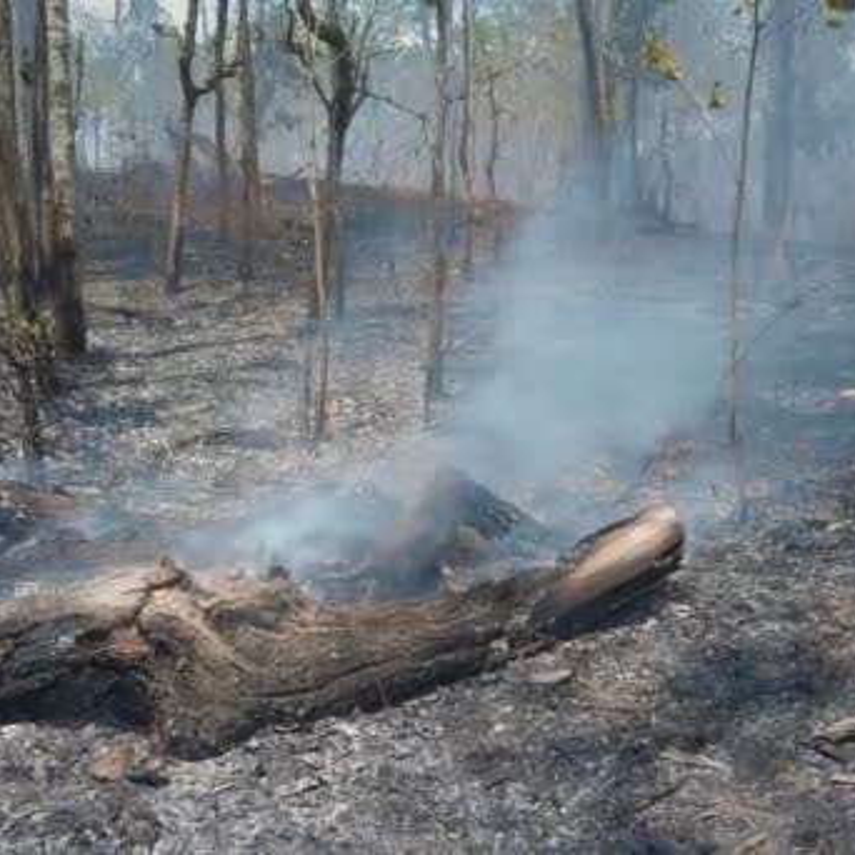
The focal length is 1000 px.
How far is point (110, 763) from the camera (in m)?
4.371
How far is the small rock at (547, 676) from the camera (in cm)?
491.8
